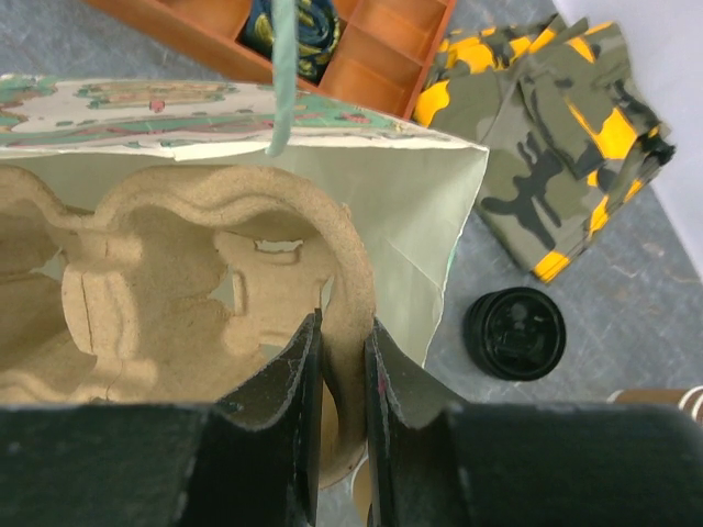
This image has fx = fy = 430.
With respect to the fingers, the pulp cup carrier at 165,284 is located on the left.
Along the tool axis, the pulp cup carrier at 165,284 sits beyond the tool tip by 1.7cm.
